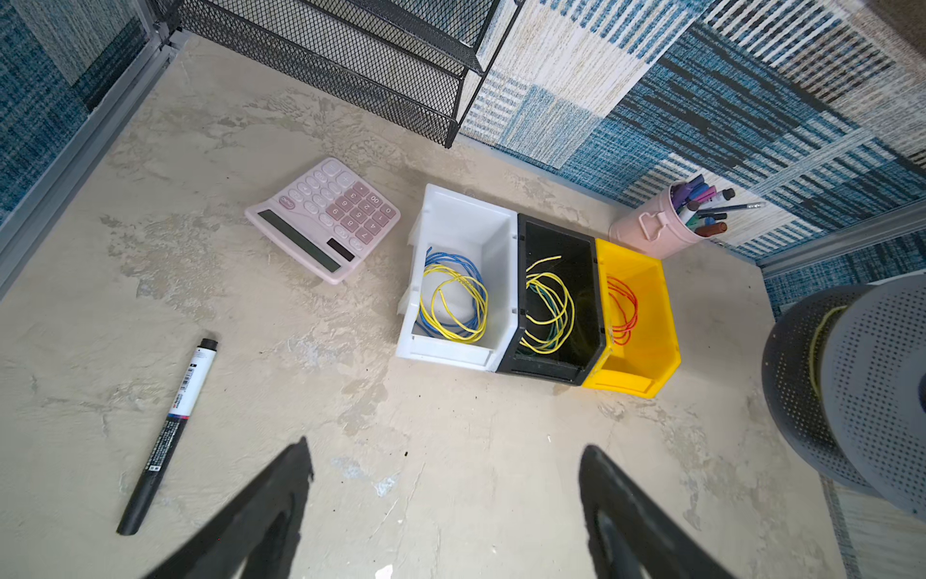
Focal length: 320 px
The pink calculator sideways from the fingers: how far? Tell me briefly. 0.131 m to the left, roughly.
how far in front of the tool tip is the pink calculator, along the approach
Tell me briefly. 0.312 m from the fingertips.
How far must the fingertips go to be at the white bin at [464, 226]? Tell me briefly. The gap is 0.345 m.
Relative to where the hand is now, is the black marker at [149, 481] left or right? Tell me briefly. Left, that's it.
Am I supposed to move up or down in my camera frame to point at the black marker at [149, 481]? Tell me briefly. Down, in the image.
Quick check: fingertips to the black marker at [149, 481], along the approach axis, how far? Tell me briefly. Roughly 0.108 m ahead of the tips.
